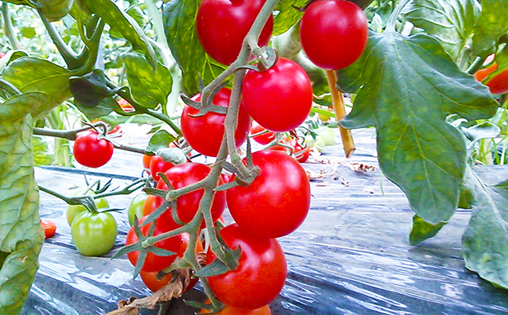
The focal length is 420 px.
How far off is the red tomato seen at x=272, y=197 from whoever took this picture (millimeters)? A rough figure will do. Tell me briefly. Looks like 197mm.
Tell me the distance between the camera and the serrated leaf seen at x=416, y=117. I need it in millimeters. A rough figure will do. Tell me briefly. About 217mm.
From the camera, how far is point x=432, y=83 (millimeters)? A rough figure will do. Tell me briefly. Roughly 222mm from the viewpoint.
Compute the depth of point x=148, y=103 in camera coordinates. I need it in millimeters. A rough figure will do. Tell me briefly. Roughly 312mm from the viewpoint.
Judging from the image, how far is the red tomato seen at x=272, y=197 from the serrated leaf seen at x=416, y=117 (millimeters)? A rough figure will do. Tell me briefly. 87mm or so.
